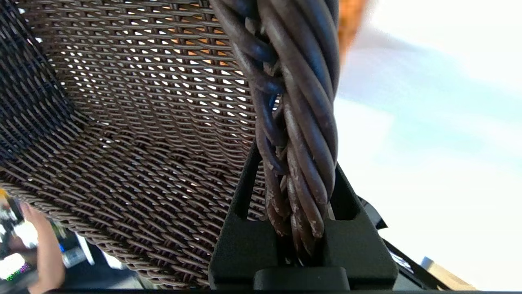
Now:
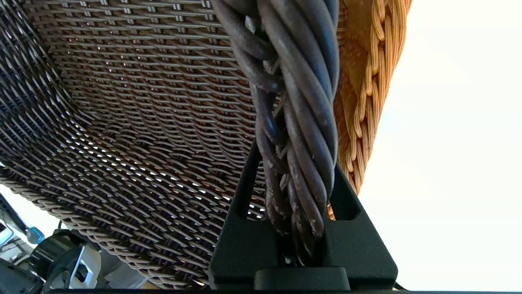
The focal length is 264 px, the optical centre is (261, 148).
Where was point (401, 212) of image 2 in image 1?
[400, 153]
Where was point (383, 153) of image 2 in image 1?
[390, 88]
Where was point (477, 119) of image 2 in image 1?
[475, 48]
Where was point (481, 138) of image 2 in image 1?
[477, 68]
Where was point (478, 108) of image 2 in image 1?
[476, 38]
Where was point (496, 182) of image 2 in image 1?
[490, 118]
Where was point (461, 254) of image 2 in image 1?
[454, 205]
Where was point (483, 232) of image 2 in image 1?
[476, 177]
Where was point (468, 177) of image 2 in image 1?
[464, 112]
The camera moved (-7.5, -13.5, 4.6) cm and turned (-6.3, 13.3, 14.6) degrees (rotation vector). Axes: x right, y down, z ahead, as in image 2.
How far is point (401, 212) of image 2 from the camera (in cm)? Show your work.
In image 1: (400, 153)
Lens distortion: small
With the camera's turn undone = (400, 153) rotated by (6.3, -13.3, -14.6) degrees = (324, 100)
Disparity in y = 100 - 212 = -112 px
Pixels from centre = 100 - 148 = -48 px
Depth = (focal length · move down - pixels from centre · move ahead) / disparity = (264 · (-13.5) - (-48) · 4.6) / (-112) = (-3564 - (-220.8)) / (-112) = -3343.2 / (-112) = 29.8 cm
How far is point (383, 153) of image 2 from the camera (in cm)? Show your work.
In image 1: (390, 88)
Lens distortion: small
With the camera's turn undone = (390, 88) rotated by (6.3, -13.3, -14.6) degrees = (303, 40)
Disparity in y = 40 - 153 = -113 px
Pixels from centre = 40 - 148 = -108 px
Depth = (focal length · move down - pixels from centre · move ahead) / disparity = (264 · (-13.5) - (-108) · 4.6) / (-113) = (-3564 - (-496.8)) / (-113) = -3067.2 / (-113) = 27.1 cm
